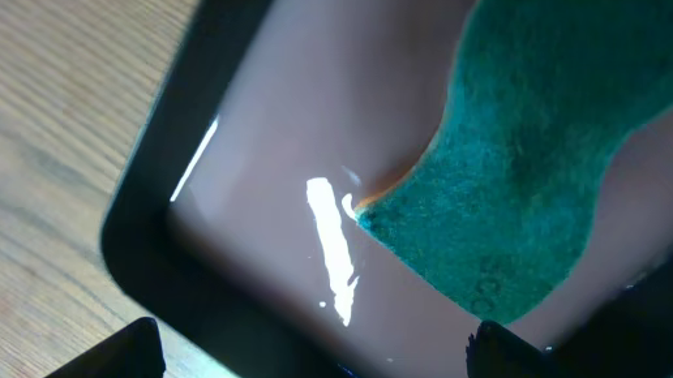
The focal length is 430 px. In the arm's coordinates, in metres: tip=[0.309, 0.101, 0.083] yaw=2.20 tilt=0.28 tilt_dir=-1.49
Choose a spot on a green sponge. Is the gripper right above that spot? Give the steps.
Green sponge: at (595, 42)
Going straight down, the gripper lands at: (356, 231)
Gap right in the picture ~ 0.065 m
Gap up in the picture ~ 0.067 m
Picture right, in the arm's axes = (cos(yaw), sin(yaw)) = (cos(2.20), sin(2.20)) = (-0.589, 0.808)
Picture up, in the arm's axes = (-sin(yaw), cos(yaw)) = (-0.808, -0.589)
Move = gap right * picture right + gap up * picture up = 0.065 * (-0.589, 0.808) + 0.067 * (-0.808, -0.589) = (-0.092, 0.013) m
New position = tip + move = (0.309, 0.101) + (-0.092, 0.013) = (0.217, 0.114) m
Length of the move = sqrt((-0.092)**2 + 0.013**2) = 0.093 m
Lined up (within 0.02 m)? 0.093 >= 0.02, so no
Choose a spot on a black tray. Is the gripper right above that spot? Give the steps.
Black tray: at (661, 326)
Going straight down, the gripper lands at: (356, 231)
Gap right in the picture ~ 0.105 m
Gap up in the picture ~ -0.024 m
Picture right, in the arm's axes = (cos(yaw), sin(yaw)) = (cos(2.20), sin(2.20)) = (-0.589, 0.808)
Picture up, in the arm's axes = (-sin(yaw), cos(yaw)) = (-0.808, -0.589)
Move = gap right * picture right + gap up * picture up = 0.105 * (-0.589, 0.808) + (-0.024) * (-0.808, -0.589) = (-0.042, 0.099) m
New position = tip + move = (0.309, 0.101) + (-0.042, 0.099) = (0.267, 0.200) m
Length of the move = sqrt((-0.042)**2 + 0.099**2) = 0.108 m
Lined up (within 0.02 m)? 0.108 >= 0.02, so no
